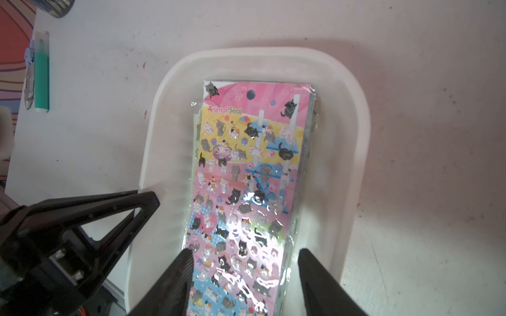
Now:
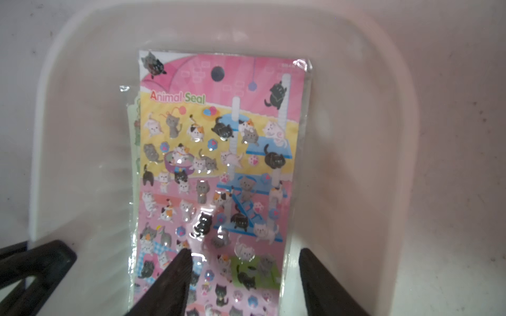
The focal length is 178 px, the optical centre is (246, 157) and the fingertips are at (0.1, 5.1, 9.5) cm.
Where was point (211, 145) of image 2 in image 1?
[243, 141]
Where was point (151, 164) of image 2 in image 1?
[204, 152]
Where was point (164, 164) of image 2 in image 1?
[212, 153]
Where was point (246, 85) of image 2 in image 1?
[268, 102]
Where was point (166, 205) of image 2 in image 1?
[211, 180]
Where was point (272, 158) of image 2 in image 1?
[283, 152]
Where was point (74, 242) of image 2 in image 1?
[159, 194]
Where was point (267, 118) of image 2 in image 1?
[282, 124]
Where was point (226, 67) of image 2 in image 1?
[257, 90]
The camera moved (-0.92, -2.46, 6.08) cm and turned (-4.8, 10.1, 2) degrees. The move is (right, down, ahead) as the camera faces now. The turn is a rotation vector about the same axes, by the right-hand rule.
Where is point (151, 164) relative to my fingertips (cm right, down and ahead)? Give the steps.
In image 1: (204, 152)
Lens distortion: small
Without the rotation = (204, 152) rotated by (4.8, -10.1, -2) degrees = (168, 138)
Shift in y = 138 - 164 = -26 px
Pixels from centre = 138 - 157 = -19 px
Depth = (focal length · move down - pixels from centre · move ahead) / shift = (178 · (-2.46) - (-19) · 6.08) / (-26) = (-437.88 - (-115.52)) / (-26) = -322.36 / (-26) = 12.4 cm
Right of the camera = (x - centre x) · depth / focal length = (151 - 246) · 12.4 / 178 = -6.6 cm
Down from the camera = (y - centre y) · depth / focal length = (164 - 157) · 12.4 / 178 = 0.5 cm
Offset = (right, down, depth) - fingertips = (-6.6, 0.5, 12.4) - (0.1, 5.1, 9.5) = (-6.7, -4.6, 2.9) cm
If I closed now, would that point be between the fingertips? no
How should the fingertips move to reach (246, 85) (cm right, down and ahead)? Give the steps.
In image 1: (268, 102)
Lens distortion: small, but non-square pixels can throw off triangulation
Estimated depth ≈ 10.3 cm
Right of the camera ≈ 0.0 cm
Down from the camera ≈ -3.9 cm
Offset = (right, down, depth) - fingertips = (0.0, -3.9, 10.3) - (0.1, 5.1, 9.5) = (-0.1, -9.0, 0.8) cm
If I closed now, would that point be between the fingertips? no
